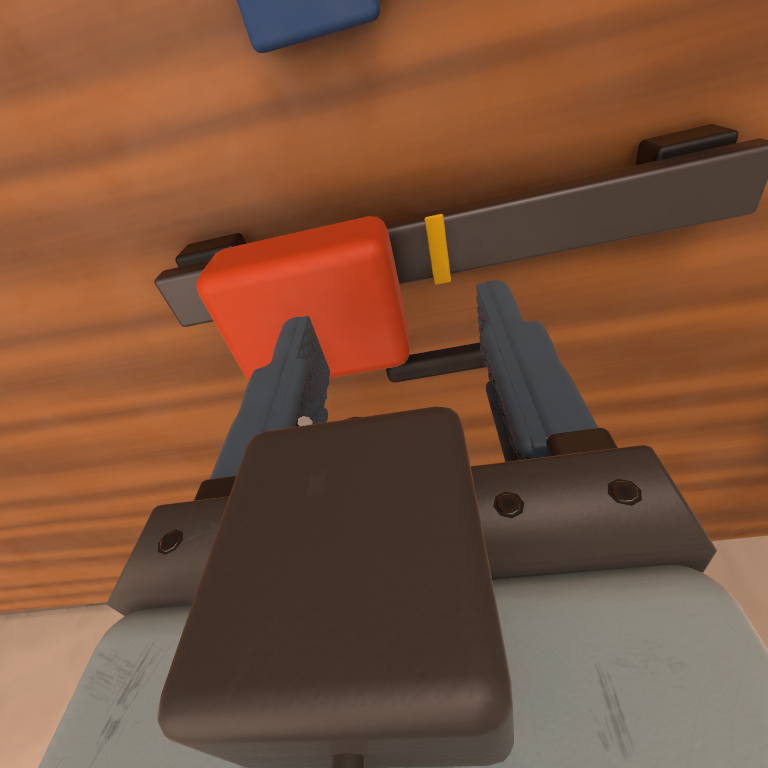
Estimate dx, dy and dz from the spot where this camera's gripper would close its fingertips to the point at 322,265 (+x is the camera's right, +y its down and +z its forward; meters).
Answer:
(-0.031, -0.030, 0.018)

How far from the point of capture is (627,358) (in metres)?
0.331

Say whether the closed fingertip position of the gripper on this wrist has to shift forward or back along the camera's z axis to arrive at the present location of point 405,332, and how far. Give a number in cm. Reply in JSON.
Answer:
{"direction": "forward", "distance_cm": 4.8}

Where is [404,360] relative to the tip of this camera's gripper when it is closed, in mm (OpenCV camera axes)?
(5, 8, 53)

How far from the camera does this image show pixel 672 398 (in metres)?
0.360

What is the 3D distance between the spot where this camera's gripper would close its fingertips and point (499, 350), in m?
0.052

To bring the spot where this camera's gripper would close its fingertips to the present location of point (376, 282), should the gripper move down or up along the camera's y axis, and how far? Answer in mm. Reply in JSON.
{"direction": "up", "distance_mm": 24}

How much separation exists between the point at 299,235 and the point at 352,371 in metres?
0.071

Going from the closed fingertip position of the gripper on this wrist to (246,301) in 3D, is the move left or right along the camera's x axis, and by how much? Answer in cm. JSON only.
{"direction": "left", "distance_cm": 6.7}

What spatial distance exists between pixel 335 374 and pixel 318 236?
0.224 feet

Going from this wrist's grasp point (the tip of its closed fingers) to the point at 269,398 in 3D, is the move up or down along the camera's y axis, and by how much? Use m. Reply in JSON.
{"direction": "down", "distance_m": 0.025}

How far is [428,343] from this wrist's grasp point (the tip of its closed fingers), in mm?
168

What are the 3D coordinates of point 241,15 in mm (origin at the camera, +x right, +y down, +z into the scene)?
(-69, -177, 197)

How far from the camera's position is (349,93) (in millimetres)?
217

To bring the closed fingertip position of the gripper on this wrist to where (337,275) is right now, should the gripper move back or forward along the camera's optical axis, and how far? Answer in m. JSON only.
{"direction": "forward", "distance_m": 0.020}

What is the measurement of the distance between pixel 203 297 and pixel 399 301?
0.294ft

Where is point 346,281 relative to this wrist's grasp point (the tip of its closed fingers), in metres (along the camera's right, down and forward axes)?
(-0.021, -0.025, 0.022)

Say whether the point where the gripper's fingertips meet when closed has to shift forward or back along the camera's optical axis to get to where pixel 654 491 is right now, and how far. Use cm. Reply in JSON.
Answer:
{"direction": "back", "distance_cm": 9.4}

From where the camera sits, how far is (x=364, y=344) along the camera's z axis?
7.90 inches

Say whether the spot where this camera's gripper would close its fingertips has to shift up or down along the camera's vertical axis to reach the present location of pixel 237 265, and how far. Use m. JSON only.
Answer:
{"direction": "up", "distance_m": 0.032}
